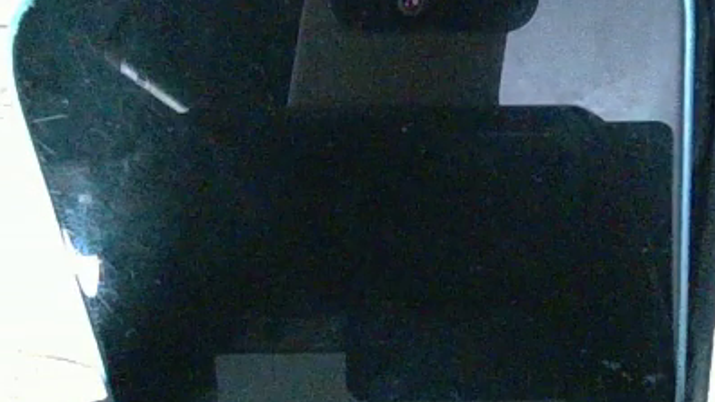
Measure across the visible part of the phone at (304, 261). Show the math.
True size ~ 7.4 cm
Edges: (78, 261), (687, 261)
Apparent size = 687 - 78 = 609 px
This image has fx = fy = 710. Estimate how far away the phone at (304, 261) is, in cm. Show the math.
Depth = focal length * true size / apparent size = 710 * 7.4 / 609 = 8.6 cm
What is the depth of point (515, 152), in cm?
8.2
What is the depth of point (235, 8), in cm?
8.0
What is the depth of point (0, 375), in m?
0.22
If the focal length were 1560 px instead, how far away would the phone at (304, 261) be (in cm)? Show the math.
Depth = focal length * true size / apparent size = 1560 * 7.4 / 609 = 19.0 cm
